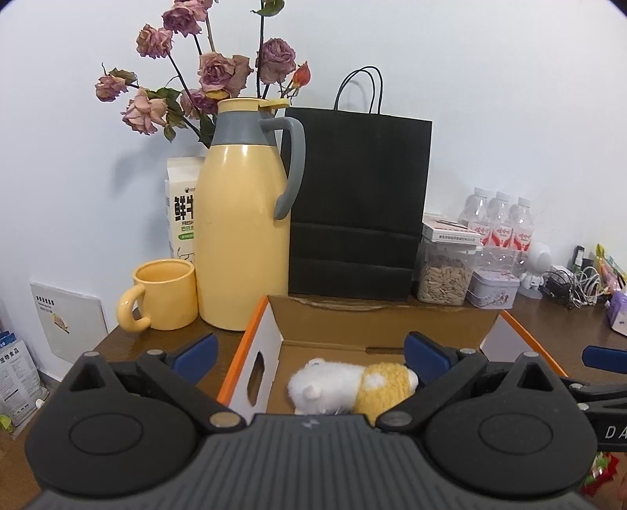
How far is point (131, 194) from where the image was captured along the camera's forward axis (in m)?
0.600

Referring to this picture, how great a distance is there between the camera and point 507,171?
538 mm

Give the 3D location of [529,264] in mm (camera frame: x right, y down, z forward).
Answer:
(516, 6, 557)

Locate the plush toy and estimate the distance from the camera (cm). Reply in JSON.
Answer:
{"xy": [351, 387], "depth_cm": 23.9}

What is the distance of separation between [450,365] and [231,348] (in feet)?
1.018

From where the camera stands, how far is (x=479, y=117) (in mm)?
507

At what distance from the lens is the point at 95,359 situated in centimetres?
7.4

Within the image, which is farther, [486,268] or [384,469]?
[486,268]

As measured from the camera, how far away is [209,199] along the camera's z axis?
34.3 centimetres

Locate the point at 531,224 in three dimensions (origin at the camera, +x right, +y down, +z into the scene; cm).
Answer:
(50.2, -8.6, 53.1)

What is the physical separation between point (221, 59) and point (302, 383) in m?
0.406

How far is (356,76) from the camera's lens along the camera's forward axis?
50.0 cm

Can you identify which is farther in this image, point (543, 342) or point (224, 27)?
point (224, 27)

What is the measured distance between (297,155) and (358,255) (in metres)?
0.236

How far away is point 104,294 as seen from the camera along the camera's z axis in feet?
2.276

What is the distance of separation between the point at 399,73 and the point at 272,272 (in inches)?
18.69

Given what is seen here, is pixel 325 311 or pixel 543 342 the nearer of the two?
pixel 325 311

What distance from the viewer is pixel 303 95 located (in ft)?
1.702
